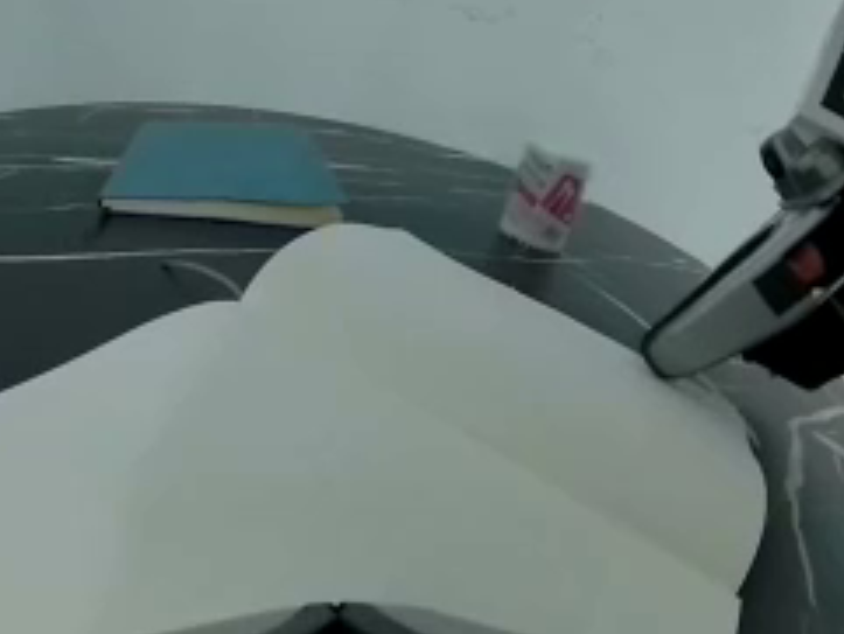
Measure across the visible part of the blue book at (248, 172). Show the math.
Real size ≈ 15.7 cm
Endpoints: (119, 162), (336, 180)
Size in pixels = √((336 − 119)² + (180 − 162)²) = 218 px
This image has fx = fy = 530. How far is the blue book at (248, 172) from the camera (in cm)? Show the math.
Depth = focal length × real size ÷ size in pixels = 530 × 15.7 ÷ 218 = 38.2 cm
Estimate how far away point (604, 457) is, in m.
0.18
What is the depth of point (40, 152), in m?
0.37
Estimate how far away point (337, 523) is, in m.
0.14
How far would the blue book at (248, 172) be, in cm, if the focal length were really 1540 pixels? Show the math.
Depth = focal length × real size ÷ size in pixels = 1540 × 15.7 ÷ 218 = 110.9 cm
